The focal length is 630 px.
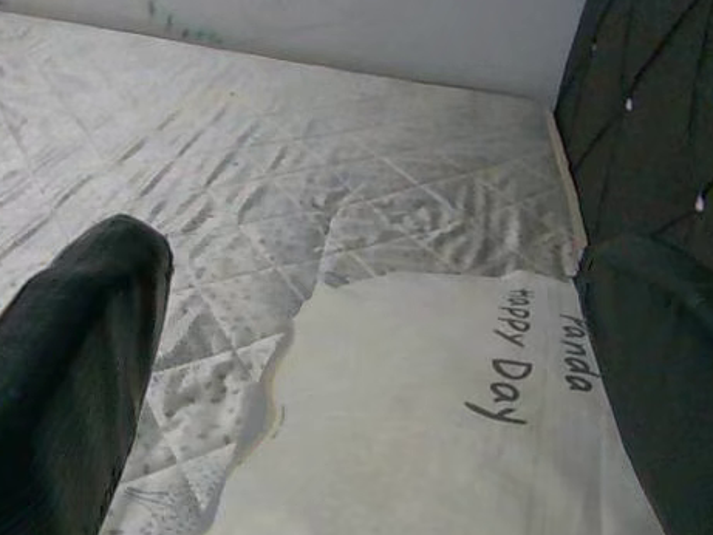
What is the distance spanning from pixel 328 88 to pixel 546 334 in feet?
2.79

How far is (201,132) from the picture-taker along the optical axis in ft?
3.13

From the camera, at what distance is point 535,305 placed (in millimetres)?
460

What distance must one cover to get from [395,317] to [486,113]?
0.77 meters

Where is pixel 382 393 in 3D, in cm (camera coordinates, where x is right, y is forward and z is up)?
(1.5, 38.1, -7.5)

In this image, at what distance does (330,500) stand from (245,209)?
528 millimetres

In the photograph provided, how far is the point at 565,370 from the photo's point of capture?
0.39 m

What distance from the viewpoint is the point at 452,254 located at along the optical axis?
77.6cm

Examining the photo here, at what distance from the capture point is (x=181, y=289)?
660 mm

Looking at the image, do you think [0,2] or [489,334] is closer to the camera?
[489,334]

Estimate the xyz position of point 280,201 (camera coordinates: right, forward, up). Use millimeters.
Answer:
(-101, 821, 87)

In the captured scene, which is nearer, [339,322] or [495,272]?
[339,322]

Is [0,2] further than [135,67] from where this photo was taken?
Yes

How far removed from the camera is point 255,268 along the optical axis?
704 mm

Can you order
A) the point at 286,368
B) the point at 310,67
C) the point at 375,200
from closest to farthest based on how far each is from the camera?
the point at 286,368 < the point at 375,200 < the point at 310,67

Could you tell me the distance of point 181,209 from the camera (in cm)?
77.8

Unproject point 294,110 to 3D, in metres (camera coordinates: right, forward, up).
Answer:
(-0.108, 1.065, 0.270)

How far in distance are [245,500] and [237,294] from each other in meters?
0.34

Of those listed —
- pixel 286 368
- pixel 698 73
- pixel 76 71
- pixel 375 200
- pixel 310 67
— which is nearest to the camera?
pixel 286 368

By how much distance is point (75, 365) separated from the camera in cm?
6.5

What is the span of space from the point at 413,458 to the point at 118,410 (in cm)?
27.1

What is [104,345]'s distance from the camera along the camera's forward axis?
0.07 meters

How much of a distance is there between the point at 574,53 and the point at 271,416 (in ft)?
3.18
